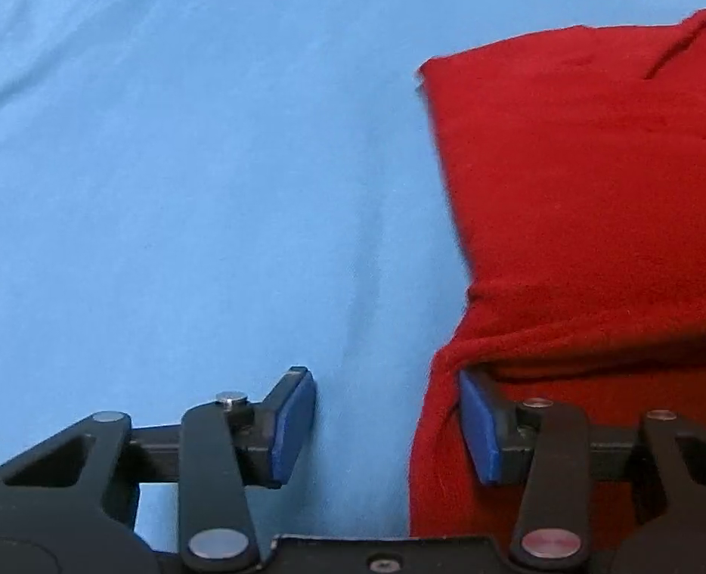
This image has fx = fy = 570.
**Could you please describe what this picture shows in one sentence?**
A black robotic gripper with blue pads on its fingertips is positioned at the edge of a folded red cloth lying on a light blue fabric surface.

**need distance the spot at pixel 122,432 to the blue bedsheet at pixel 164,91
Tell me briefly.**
Estimated: 185 millimetres.

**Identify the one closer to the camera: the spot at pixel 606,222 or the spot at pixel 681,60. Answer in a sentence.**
The spot at pixel 606,222 is closer to the camera.

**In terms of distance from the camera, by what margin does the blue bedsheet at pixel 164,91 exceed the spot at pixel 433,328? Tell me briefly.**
By about 76 millimetres.

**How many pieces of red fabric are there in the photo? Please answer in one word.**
One

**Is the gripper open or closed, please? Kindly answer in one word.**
Open

